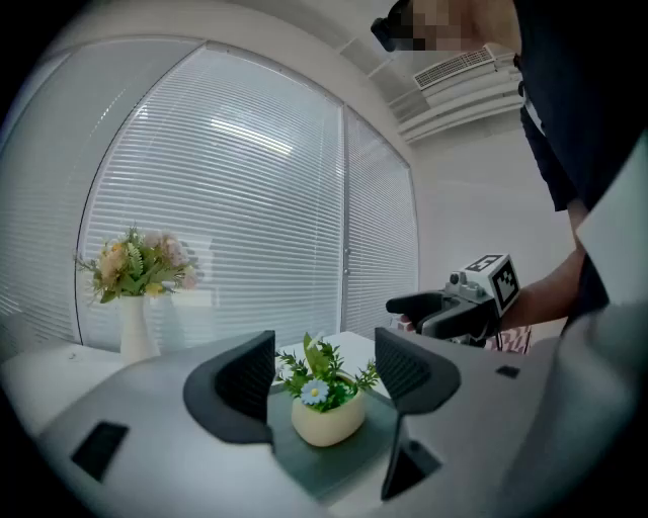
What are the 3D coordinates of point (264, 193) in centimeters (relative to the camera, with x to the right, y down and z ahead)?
(-23.7, -24.7, 53.9)

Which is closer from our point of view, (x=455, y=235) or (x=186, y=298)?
(x=186, y=298)

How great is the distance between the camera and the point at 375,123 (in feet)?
3.635

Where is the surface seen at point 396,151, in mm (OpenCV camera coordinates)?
(723, -1098, 1297)

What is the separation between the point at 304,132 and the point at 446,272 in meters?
1.658

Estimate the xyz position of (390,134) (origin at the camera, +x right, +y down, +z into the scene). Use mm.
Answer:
(688, -1329, 1294)

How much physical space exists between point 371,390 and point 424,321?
263 mm

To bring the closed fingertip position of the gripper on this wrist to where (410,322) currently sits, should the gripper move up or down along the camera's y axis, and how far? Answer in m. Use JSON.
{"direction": "down", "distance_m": 0.061}

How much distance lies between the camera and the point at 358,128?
0.957 m

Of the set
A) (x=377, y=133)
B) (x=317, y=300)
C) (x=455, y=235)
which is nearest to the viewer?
(x=317, y=300)

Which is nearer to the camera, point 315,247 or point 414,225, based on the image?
point 315,247

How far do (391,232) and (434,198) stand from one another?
0.909 meters

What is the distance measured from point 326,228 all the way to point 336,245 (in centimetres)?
10.0

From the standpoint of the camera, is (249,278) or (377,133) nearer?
(249,278)

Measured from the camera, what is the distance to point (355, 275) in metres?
0.815

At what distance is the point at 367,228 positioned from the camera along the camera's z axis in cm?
90.1

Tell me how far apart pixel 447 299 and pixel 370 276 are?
71.0 centimetres

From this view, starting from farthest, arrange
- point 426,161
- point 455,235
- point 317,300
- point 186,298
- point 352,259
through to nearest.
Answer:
point 426,161 → point 455,235 → point 352,259 → point 317,300 → point 186,298

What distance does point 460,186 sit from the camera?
123.4cm

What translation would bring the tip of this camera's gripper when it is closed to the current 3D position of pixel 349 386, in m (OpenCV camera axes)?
(0.033, 0.173, 0.107)

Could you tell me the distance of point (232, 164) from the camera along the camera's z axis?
45.7 centimetres

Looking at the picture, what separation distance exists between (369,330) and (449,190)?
1.662m

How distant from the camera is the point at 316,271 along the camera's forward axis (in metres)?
0.671

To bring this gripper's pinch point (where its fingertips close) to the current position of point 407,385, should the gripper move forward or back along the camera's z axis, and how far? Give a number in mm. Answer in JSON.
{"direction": "back", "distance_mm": 57}

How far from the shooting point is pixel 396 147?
1.320m

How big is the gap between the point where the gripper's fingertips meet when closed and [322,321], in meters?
0.618

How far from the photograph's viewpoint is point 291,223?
0.607m
